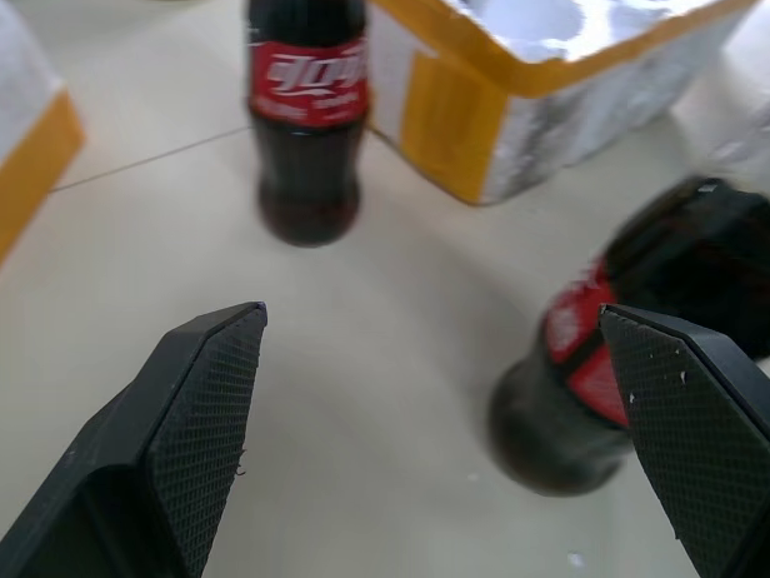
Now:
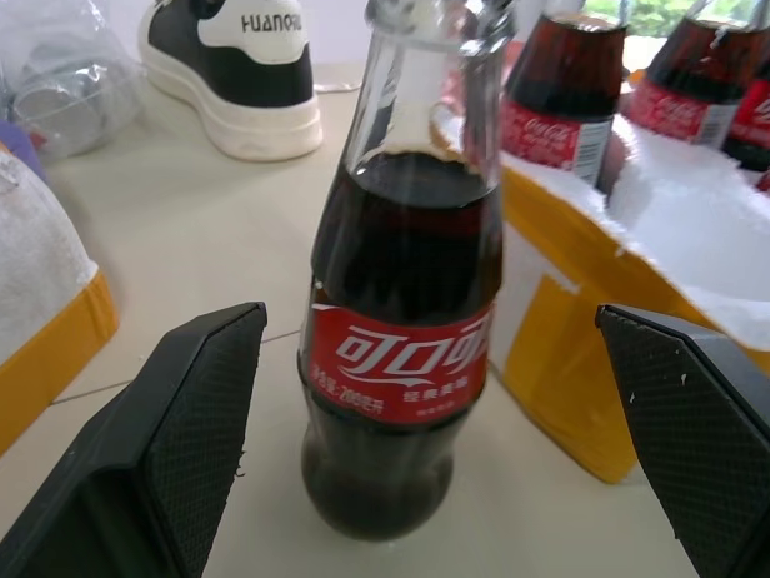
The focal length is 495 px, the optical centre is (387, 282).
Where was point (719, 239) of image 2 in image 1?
[535, 17]
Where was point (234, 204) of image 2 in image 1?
[158, 37]
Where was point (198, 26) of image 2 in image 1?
out of view
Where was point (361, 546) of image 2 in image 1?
[306, 250]
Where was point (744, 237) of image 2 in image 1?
[550, 13]
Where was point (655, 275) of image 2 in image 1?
[476, 29]
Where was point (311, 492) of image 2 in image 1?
[267, 221]
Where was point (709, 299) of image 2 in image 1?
[509, 42]
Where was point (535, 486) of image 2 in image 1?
[422, 210]
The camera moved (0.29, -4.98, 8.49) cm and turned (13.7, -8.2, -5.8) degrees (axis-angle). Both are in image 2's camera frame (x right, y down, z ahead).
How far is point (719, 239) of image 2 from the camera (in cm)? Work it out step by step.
Match in image 1: (535, 17)
Lens distortion: small
Without the rotation = (535, 17) rotated by (-13.7, 8.2, 5.8) degrees = (619, 163)
Disparity in x = 619 - 719 = -100 px
Pixels from centre = 619 - 387 = 232 px
Depth = (focal length · move right - pixels from centre · move ahead) / disparity = (495 · 0.29 - 232 · 8.49) / (-100) = (143.55 - 1969.68) / (-100) = -1826.13 / (-100) = 18.3 cm
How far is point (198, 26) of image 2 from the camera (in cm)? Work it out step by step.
Match in image 1: out of view, so can't triangulate
Depth by eye ≈ 35.0 cm
